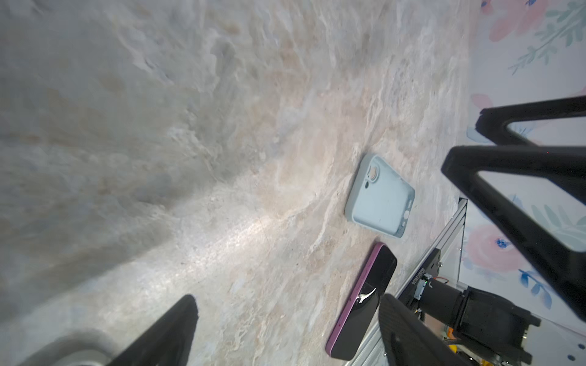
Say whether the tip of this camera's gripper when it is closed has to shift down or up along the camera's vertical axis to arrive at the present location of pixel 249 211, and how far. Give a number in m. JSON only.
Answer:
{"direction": "up", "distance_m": 0.035}

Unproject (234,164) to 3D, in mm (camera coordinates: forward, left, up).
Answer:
(137, 35, 14)

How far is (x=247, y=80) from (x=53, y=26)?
85 mm

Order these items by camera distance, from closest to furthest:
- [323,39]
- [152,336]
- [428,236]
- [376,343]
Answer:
[152,336]
[323,39]
[376,343]
[428,236]

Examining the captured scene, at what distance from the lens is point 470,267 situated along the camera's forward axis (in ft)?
2.036

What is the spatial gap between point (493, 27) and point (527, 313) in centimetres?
48.9

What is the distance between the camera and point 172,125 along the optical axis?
0.112 metres

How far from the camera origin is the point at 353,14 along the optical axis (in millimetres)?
181

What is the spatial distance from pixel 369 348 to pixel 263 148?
0.347 metres

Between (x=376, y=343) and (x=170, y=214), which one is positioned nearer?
(x=170, y=214)

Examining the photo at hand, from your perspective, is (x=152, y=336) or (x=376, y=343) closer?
(x=152, y=336)

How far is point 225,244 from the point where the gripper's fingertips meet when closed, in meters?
0.066

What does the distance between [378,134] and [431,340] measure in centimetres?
21.0

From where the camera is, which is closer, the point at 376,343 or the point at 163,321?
the point at 163,321

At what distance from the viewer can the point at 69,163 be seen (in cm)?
9.0

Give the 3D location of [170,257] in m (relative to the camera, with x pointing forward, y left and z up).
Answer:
(0.122, 0.070, -0.039)

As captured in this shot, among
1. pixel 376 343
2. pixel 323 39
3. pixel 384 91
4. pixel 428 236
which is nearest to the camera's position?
pixel 323 39

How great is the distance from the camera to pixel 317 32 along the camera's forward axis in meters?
0.160

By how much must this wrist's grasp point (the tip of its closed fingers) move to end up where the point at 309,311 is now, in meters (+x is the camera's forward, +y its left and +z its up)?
(0.120, -0.024, -0.071)

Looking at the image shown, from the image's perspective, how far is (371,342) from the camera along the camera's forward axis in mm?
322

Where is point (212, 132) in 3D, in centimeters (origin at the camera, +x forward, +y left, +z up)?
(12.4, 4.6, 3.1)

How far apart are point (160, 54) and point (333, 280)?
0.774 ft

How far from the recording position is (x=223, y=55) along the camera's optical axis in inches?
4.77

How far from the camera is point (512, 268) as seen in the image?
1.769 ft

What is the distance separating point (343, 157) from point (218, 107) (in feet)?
0.424

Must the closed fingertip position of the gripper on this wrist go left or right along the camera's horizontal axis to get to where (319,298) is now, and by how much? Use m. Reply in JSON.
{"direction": "right", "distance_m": 0.035}

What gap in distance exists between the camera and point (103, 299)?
0.106 meters
